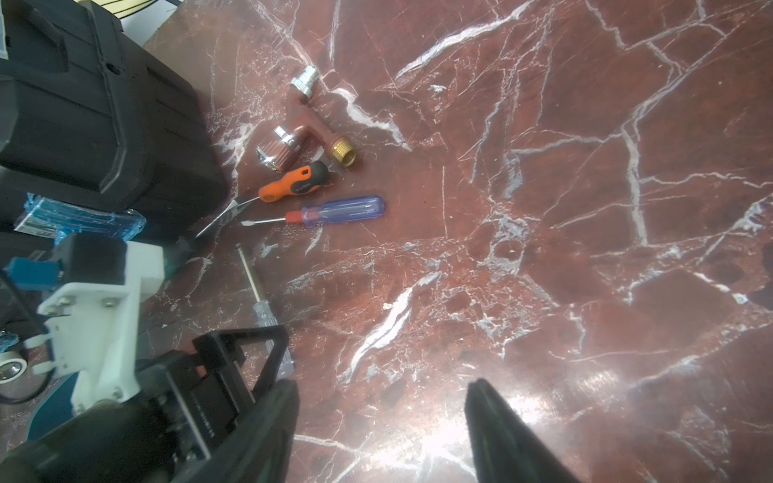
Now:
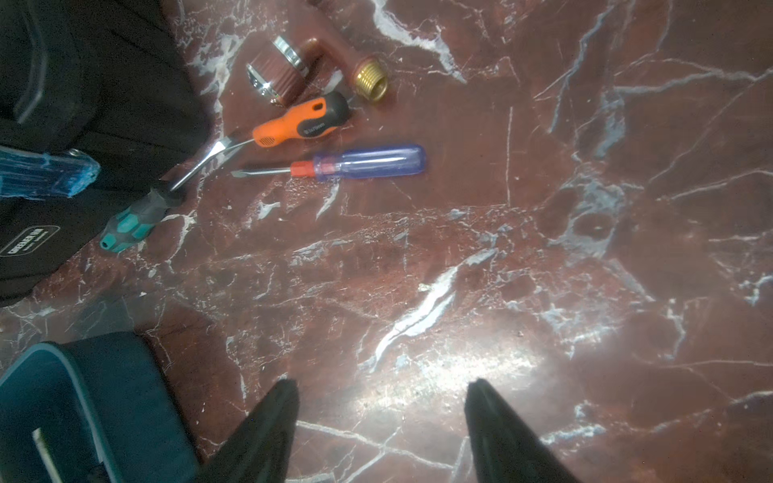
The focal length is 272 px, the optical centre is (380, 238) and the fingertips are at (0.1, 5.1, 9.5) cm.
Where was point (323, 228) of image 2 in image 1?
[310, 262]
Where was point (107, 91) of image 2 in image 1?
[159, 169]
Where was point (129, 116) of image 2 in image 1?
[171, 184]
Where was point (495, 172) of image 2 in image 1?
[435, 213]
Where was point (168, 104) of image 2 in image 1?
[199, 174]
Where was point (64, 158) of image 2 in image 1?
[123, 215]
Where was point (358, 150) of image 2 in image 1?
[336, 201]
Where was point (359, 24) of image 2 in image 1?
[336, 113]
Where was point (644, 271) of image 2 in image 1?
[549, 282]
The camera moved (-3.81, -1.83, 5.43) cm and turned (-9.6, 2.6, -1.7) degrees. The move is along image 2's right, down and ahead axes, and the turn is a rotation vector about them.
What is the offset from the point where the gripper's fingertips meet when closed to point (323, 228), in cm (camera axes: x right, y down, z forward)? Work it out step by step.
Match in image 1: (310, 262)
Lens distortion: small
Without the rotation = (310, 262) rotated by (9.6, -2.6, 1.7) degrees = (297, 214)
Parallax in x = 297 - 323 = -26 px
Pixels from centre = 297 - 380 = -83 px
Depth = (focal length * move right - pixels from centre * move ahead) / parallax = (272 * (-3.81) - (-83) * 5.43) / (-26) = (-1036.32 - (-450.69)) / (-26) = -585.63 / (-26) = 22.5 cm
Right of the camera = (x - centre x) * depth / focal length = (323 - 380) * 22.5 / 272 = -4.7 cm
Down from the camera = (y - centre y) * depth / focal length = (228 - 238) * 22.5 / 272 = -0.8 cm
Offset = (right, down, depth) - fingertips = (-4.7, -0.8, 22.5) - (0.1, 5.1, 9.5) = (-4.8, -5.9, 13.0) cm
If I closed now, would that point be between the fingertips? no
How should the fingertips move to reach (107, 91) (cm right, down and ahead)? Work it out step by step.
Match in image 1: (159, 169)
Lens distortion: small
Without the rotation = (159, 169) rotated by (9.6, -2.6, 1.7) degrees = (126, 106)
Parallax in x = 126 - 107 = 19 px
Pixels from centre = 126 - 380 = -254 px
Depth = (focal length * move right - pixels from centre * move ahead) / parallax = (272 * (-3.81) - (-254) * 5.43) / 19 = (-1036.32 - (-1379.22)) / 19 = 342.9 / 19 = 18.0 cm
Right of the camera ≈ -18.1 cm
Down from the camera ≈ -9.2 cm
Offset = (right, down, depth) - fingertips = (-18.1, -9.2, 18.0) - (0.1, 5.1, 9.5) = (-18.2, -14.3, 8.5) cm
If I closed now, would that point be between the fingertips? no
